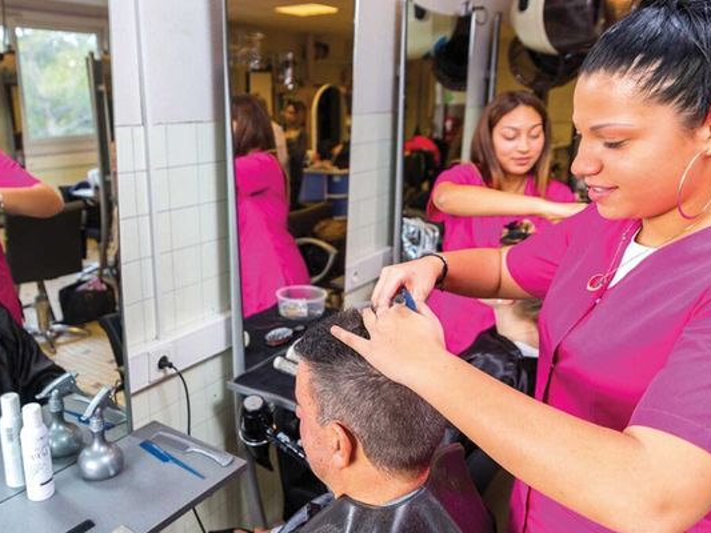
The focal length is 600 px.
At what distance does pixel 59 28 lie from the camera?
1.30 metres

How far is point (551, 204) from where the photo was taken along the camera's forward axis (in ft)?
5.80

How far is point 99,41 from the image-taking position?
1.35 metres

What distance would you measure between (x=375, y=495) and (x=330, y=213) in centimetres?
137

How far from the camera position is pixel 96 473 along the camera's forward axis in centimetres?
131

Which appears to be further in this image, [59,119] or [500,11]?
[500,11]

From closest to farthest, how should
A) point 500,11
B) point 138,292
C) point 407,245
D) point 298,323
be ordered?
point 138,292 < point 298,323 < point 407,245 < point 500,11

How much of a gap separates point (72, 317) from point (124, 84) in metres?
0.57

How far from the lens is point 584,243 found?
1.06 meters

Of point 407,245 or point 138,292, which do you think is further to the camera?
point 407,245

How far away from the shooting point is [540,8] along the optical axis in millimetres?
2733

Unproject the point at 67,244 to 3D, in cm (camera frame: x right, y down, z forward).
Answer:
(-67, -5, 142)

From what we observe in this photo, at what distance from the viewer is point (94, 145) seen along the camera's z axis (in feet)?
4.53

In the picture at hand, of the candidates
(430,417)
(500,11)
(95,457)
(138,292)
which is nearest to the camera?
(430,417)

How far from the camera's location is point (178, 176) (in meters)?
1.63

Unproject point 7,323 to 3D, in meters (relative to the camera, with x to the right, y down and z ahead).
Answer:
(-0.79, 0.13, 1.38)

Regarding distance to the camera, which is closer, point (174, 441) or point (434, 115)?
point (174, 441)

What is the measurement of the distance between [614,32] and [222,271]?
134 centimetres

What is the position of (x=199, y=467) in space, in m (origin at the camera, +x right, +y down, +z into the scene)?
(-0.36, 0.46, 1.37)

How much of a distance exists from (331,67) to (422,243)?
34.9 inches

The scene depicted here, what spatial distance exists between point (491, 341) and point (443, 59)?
146 centimetres

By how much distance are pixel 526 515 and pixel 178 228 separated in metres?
1.13

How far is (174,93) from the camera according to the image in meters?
1.56
